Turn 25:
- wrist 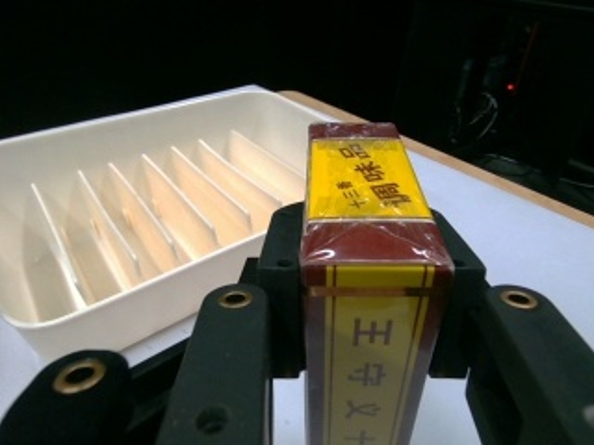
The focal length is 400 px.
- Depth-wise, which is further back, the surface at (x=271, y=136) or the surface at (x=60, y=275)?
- the surface at (x=271, y=136)
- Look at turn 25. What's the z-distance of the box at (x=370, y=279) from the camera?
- around 0.071 m
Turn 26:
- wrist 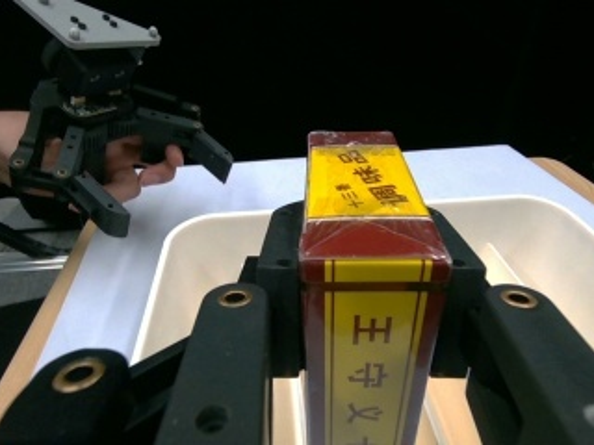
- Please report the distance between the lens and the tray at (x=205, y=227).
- around 0.234 m
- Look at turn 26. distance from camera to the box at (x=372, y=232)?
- around 0.076 m
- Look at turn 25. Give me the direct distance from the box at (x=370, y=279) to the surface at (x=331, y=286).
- around 0.007 m
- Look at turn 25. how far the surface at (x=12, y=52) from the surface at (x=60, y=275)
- around 0.791 m
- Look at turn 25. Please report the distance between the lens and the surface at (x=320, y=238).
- around 0.076 m
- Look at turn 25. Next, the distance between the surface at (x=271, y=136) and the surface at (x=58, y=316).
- around 0.215 m
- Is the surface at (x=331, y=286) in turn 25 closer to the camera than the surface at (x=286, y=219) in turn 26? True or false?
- true
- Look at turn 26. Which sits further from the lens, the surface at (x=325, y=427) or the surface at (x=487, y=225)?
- the surface at (x=487, y=225)
